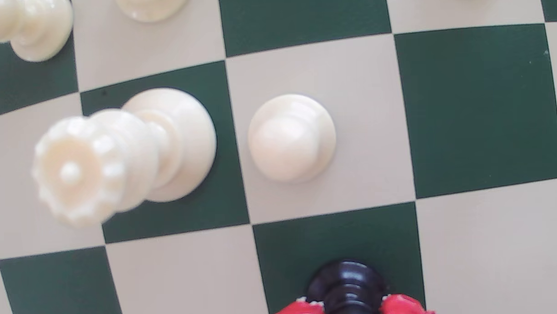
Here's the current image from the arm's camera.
The 3D distance between the spot at (x=294, y=106) and the dark green square near (x=335, y=242) comes to 0.033 m.
The spot at (x=409, y=194) has a depth from the camera of 0.123 m.
Relative to the camera, the dark green square near (x=335, y=242) sits at a depth of 0.126 m.
The camera sees the spot at (x=494, y=211) at a depth of 0.122 m.
The distance between the lens and the spot at (x=368, y=52) is 0.121 m.
The spot at (x=210, y=248) and the spot at (x=409, y=194) sit about 0.047 m from each other.
The spot at (x=497, y=273) appears at a camera distance of 0.123 m.
